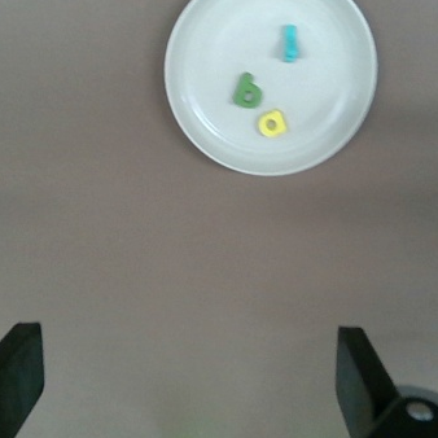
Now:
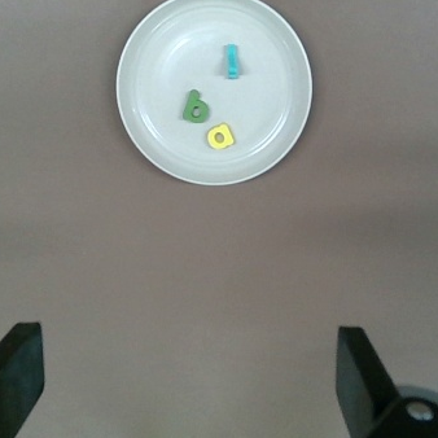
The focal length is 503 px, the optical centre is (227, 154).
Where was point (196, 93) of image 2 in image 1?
[248, 77]
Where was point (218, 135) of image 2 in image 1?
[270, 122]
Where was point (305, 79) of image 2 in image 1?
[368, 64]
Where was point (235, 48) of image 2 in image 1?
[294, 29]
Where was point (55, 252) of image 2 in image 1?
[89, 239]
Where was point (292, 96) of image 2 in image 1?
[352, 83]
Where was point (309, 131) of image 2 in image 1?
[368, 121]
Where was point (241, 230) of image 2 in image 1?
[288, 221]
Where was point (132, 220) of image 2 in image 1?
[173, 209]
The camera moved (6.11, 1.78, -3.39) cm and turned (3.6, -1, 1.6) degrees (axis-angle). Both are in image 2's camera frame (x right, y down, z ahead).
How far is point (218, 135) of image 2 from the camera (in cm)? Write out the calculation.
In image 1: (270, 122)
Lens distortion: small
With the camera's turn undone = (270, 122) rotated by (-3.6, 1, -1.6) degrees = (278, 152)
Disparity in x = 278 - 218 = 60 px
Pixels from centre = 278 - 227 = 51 px
Depth = (focal length × move right - pixels from centre × move ahead) / disparity = (503 × 6.11 - 51 × (-3.39)) / 60 = (3073.33 - (-172.89)) / 60 = 3246.22 / 60 = 54.1 cm
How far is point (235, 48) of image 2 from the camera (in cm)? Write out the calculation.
In image 1: (294, 29)
Lens distortion: small
With the camera's turn undone = (294, 29) rotated by (-3.6, 1, -1.6) degrees = (299, 60)
Disparity in x = 299 - 235 = 64 px
Pixels from centre = 299 - 227 = 72 px
Depth = (focal length × move right - pixels from centre × move ahead) / disparity = (503 × 6.11 - 72 × (-3.39)) / 64 = (3073.33 - (-244.08)) / 64 = 3317.41 / 64 = 51.8 cm
